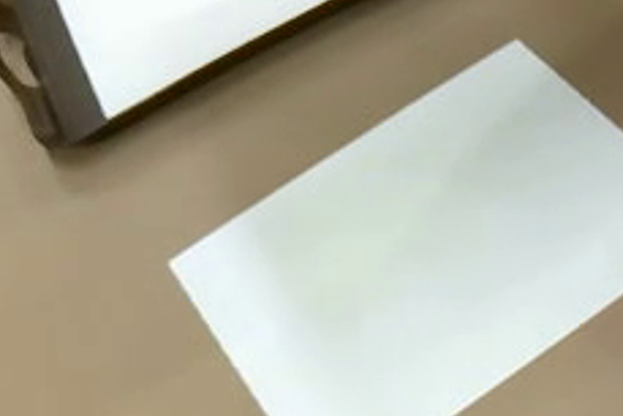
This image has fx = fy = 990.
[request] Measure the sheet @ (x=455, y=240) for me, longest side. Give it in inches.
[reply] I'd guess 11.5 inches.
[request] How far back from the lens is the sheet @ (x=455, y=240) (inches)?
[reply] 24.5 inches from the camera.
